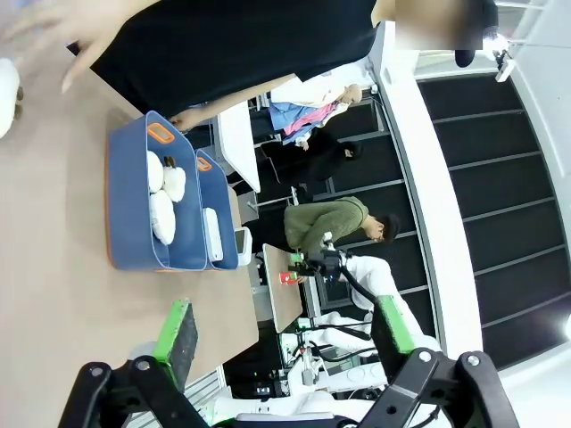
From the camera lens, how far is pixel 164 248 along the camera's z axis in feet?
2.122

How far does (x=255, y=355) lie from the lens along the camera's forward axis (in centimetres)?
215.6

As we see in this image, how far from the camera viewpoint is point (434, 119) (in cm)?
393.5

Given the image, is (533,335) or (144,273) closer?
(144,273)

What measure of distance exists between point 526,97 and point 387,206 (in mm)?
2738

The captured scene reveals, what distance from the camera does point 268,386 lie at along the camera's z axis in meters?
2.124

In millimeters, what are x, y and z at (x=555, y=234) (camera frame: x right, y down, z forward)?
(3753, 223, 3364)

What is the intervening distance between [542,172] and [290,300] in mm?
3931

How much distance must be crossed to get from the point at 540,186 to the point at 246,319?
4.485m

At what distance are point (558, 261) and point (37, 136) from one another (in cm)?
513.2

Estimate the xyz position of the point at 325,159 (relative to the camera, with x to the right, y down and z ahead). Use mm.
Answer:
(361, -537, 2864)

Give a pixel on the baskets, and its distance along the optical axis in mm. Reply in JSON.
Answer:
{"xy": [169, 218], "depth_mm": 603}

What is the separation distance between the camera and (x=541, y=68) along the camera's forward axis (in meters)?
2.888

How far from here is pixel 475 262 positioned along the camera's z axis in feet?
11.818

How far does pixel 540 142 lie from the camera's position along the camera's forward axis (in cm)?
350.2

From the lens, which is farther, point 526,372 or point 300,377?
point 526,372

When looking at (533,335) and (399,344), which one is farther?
(533,335)

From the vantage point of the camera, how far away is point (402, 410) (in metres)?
0.073
